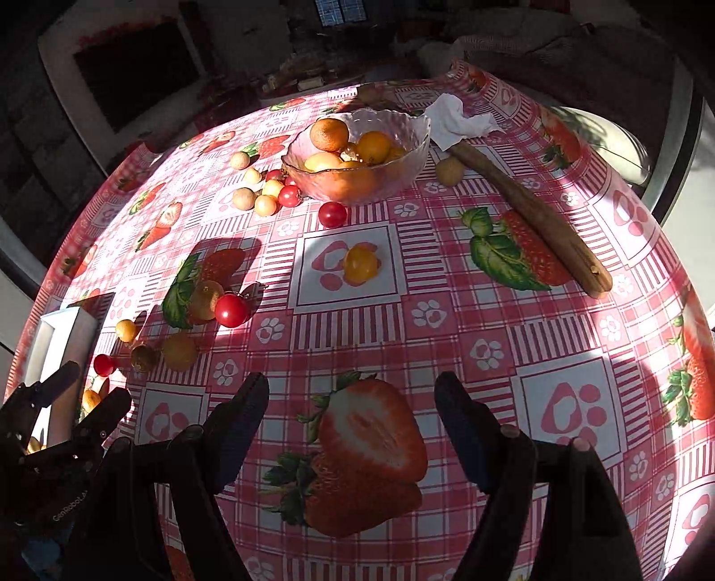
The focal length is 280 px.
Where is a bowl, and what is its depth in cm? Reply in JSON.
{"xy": [366, 184], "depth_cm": 18.0}
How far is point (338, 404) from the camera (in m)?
0.135
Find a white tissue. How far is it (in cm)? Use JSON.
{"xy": [450, 126], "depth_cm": 22.9}
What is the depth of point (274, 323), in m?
0.169
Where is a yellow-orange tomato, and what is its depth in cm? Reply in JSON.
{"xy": [361, 261], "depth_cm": 16.3}
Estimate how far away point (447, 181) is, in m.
0.202
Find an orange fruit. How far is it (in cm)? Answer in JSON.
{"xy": [329, 134], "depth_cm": 20.9}
